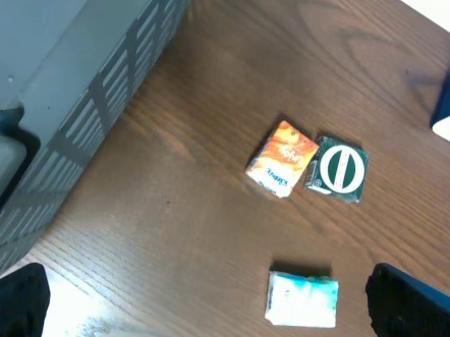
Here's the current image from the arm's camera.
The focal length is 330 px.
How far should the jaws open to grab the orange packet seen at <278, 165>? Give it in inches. 2.1in
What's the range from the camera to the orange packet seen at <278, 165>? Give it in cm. 36.9cm
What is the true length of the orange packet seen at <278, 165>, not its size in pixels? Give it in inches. 2.9in
